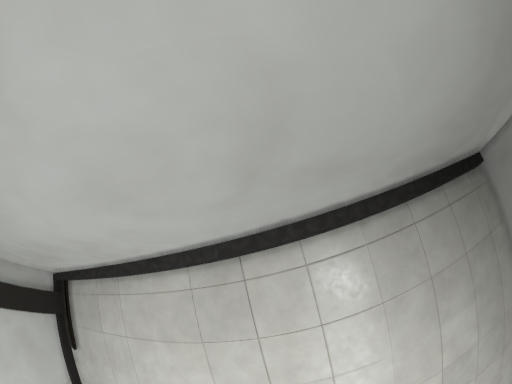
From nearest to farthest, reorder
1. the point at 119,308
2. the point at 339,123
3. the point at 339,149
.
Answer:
the point at 339,123
the point at 339,149
the point at 119,308

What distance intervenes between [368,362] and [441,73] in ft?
3.607

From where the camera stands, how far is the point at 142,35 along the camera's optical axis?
0.437 feet

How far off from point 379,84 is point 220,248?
84.8cm

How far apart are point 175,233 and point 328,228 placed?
0.619 meters

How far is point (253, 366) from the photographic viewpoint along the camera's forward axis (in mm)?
703

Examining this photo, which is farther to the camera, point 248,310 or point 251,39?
point 248,310

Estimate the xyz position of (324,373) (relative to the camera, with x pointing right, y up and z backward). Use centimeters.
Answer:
(31.7, -84.0, -61.7)

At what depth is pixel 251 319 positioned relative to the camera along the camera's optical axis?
805 mm

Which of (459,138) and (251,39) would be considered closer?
(251,39)

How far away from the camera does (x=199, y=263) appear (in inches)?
35.96

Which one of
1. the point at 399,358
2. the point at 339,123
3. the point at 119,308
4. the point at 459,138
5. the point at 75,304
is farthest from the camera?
the point at 75,304

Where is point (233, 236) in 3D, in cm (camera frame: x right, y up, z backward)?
(-10.1, -19.9, -87.8)

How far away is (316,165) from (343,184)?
0.695 feet

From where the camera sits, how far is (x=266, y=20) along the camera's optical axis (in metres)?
0.153

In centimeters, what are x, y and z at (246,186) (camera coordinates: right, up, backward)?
(-2.3, 1.3, -47.7)

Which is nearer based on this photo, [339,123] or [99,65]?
[99,65]

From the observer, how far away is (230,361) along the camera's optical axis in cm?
73.2

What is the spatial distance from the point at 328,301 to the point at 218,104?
0.878m

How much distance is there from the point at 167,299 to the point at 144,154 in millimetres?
963

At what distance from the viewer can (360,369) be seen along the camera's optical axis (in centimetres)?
57.8

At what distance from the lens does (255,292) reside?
2.800 feet

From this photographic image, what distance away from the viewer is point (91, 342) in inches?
34.67
